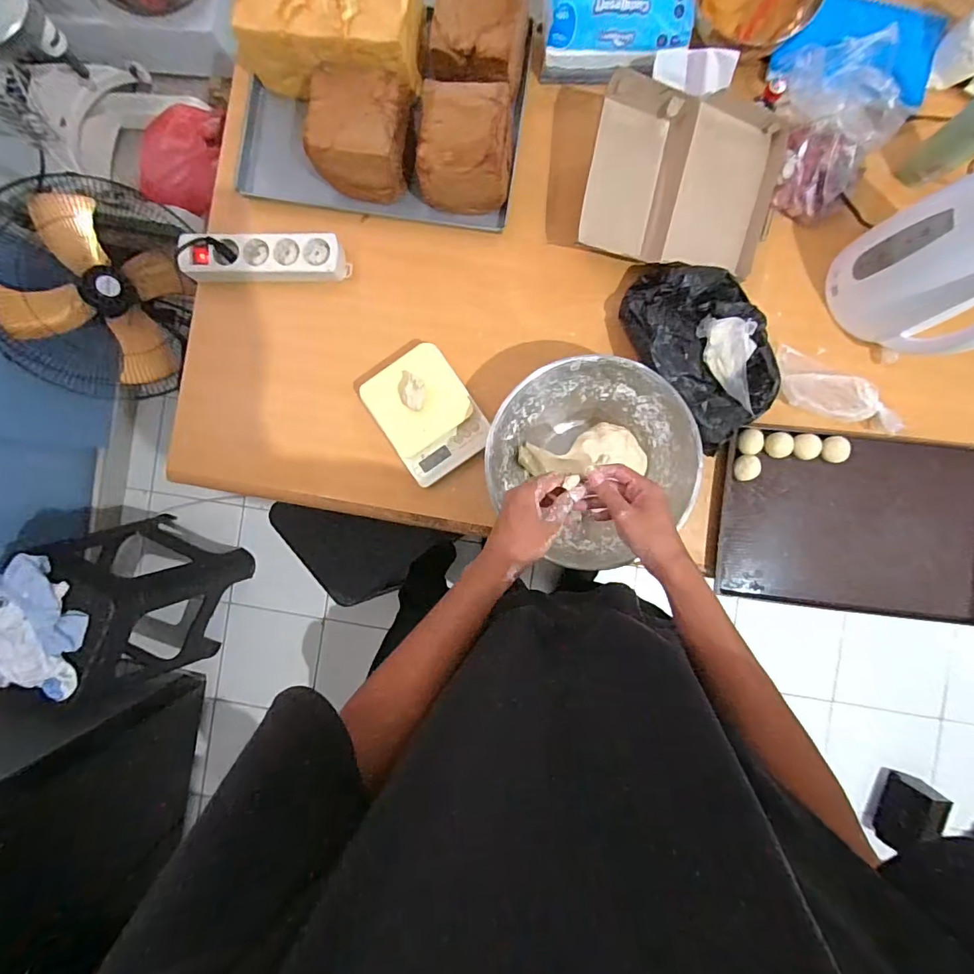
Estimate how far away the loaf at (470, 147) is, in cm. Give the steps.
Opposite edges: (464, 82), (464, 215)
Actual size ~ 17.8 cm
Size in pixels = 215 - 82 = 133 px
Focal length ~ 480 px
Distance from the camera = focal length * actual size / size in pixels = 480 * 17.8 / 133 = 64.2 cm
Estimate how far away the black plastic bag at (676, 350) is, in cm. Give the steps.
Opposite edges: (647, 265), (757, 418)
Actual size ~ 24.3 cm
Size in pixels = sqrt((757 - 647)**2 + (418 - 265)**2) = 188 px
Distance from the camera = focal length * actual size / size in pixels = 480 * 24.3 / 188 = 62.0 cm
